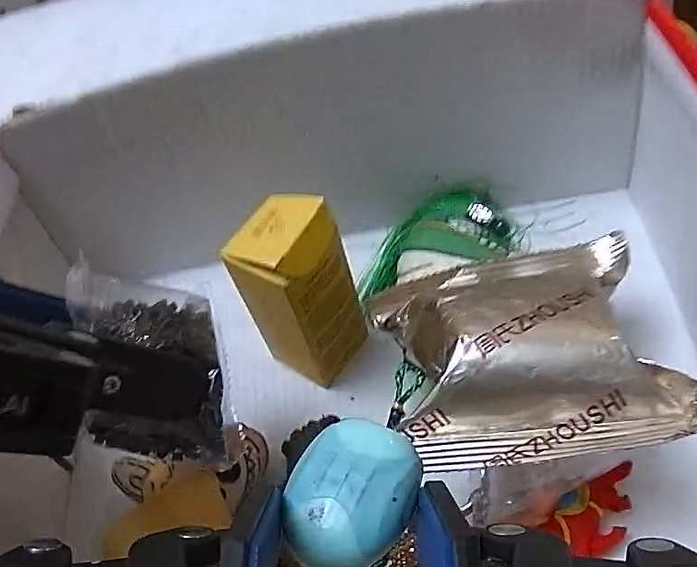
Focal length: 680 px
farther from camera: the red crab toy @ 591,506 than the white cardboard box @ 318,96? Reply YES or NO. NO
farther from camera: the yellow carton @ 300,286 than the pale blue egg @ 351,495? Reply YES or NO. YES
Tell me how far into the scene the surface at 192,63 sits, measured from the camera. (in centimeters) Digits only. 24.8
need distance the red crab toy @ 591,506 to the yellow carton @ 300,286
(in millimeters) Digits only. 123
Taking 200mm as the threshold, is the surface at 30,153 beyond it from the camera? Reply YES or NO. YES
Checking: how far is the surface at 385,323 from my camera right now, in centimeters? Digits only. 23.3
